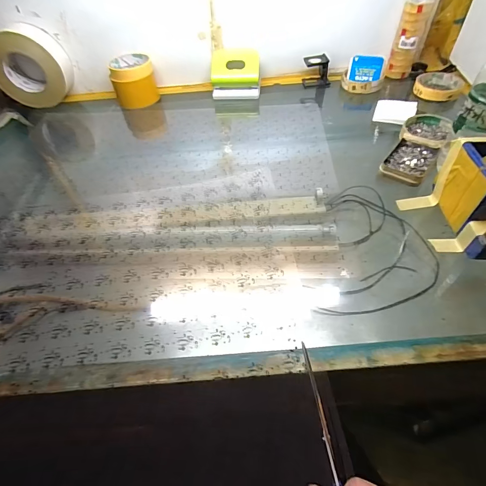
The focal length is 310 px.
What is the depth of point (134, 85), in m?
0.600
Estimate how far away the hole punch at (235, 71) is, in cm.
63.6
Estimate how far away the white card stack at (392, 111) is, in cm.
56.1
